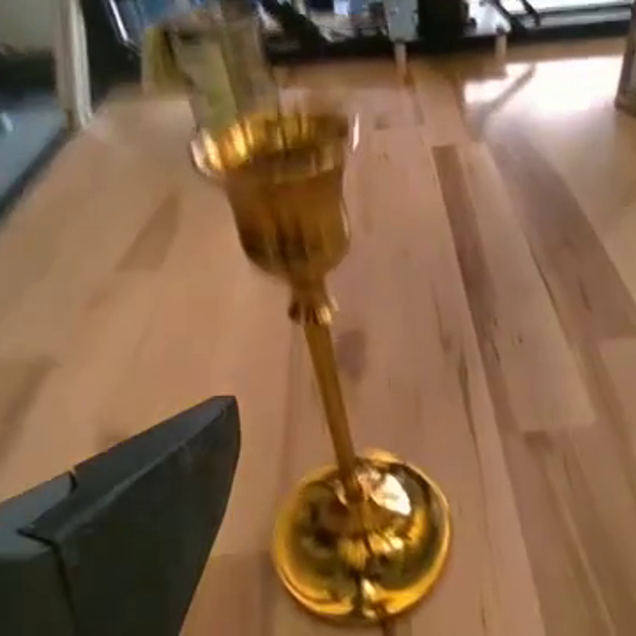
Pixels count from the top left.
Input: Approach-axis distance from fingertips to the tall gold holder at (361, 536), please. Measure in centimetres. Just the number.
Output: 6.4
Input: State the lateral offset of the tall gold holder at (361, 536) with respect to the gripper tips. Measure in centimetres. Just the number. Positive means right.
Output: -2.5
